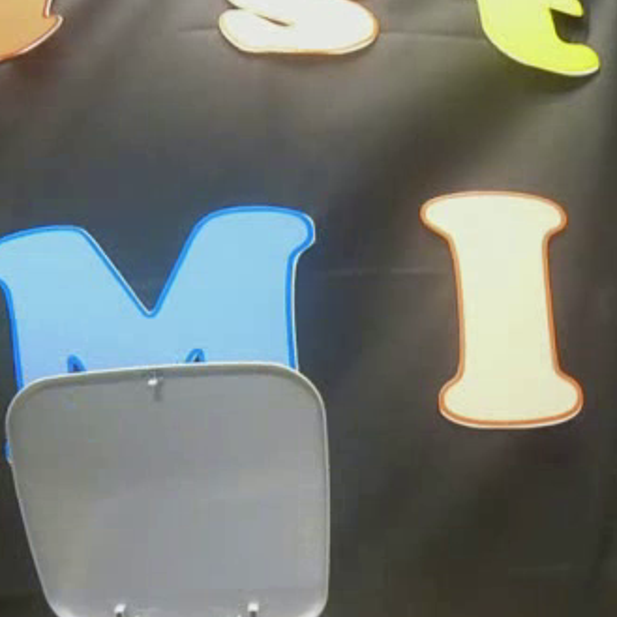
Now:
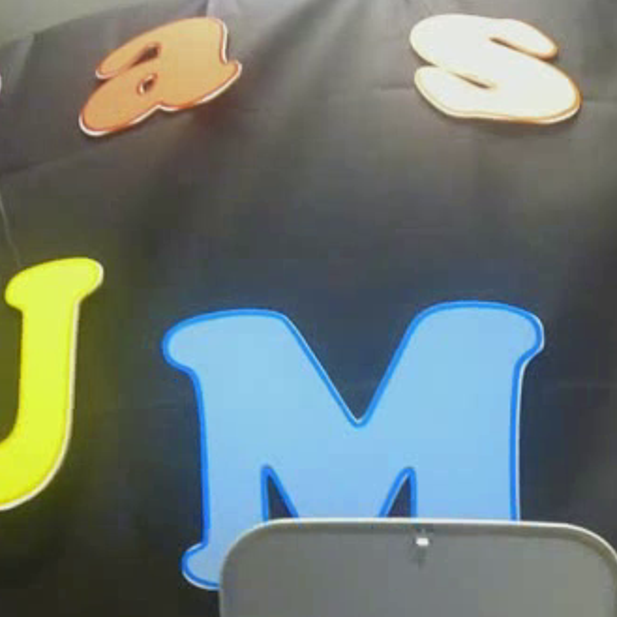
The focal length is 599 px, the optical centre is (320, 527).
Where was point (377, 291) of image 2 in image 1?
[169, 204]
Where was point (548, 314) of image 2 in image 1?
[321, 214]
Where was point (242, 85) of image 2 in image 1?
[61, 35]
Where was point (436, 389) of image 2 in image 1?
[217, 280]
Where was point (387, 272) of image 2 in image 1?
[178, 188]
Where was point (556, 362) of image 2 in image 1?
[329, 254]
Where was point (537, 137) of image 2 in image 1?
[327, 66]
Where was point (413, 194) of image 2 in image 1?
[204, 115]
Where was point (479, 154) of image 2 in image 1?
[269, 83]
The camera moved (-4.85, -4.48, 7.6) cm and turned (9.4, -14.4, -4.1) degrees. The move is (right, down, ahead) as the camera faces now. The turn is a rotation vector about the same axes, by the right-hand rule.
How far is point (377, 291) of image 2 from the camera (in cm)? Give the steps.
Match in image 1: (169, 204)
Lens distortion: too large to triangulate
Depth ≈ 51.4 cm
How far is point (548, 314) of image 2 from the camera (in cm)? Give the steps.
Match in image 1: (321, 214)
Lens distortion: too large to triangulate
Depth ≈ 49.4 cm
